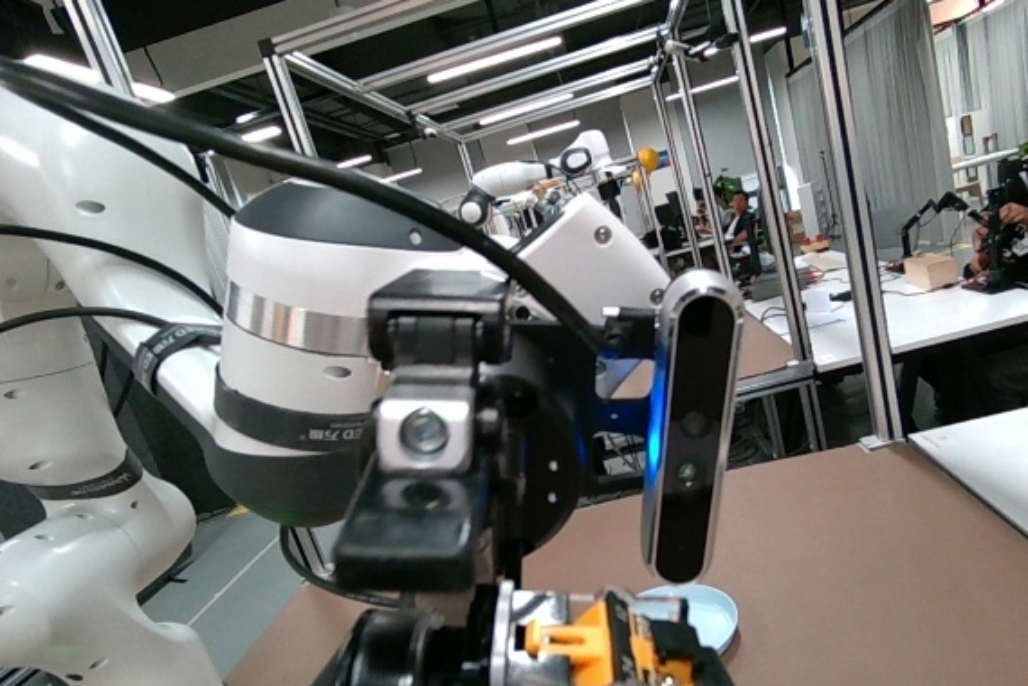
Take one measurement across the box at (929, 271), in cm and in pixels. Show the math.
Physical size ≈ 18.3 cm
Opposite edges: (905, 276), (957, 266)
Apparent size = √((957 - 905)² + (276 - 266)²) = 53 px
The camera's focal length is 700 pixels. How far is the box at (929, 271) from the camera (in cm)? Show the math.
Distance from the camera = focal length · physical size / apparent size = 700 · 18.3 / 53 = 241.7 cm
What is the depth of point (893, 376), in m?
1.26
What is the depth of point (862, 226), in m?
1.20
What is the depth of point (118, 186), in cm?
42.2
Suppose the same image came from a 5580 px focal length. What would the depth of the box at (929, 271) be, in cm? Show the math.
Distance from the camera = focal length · physical size / apparent size = 5580 · 18.3 / 53 = 1926.7 cm
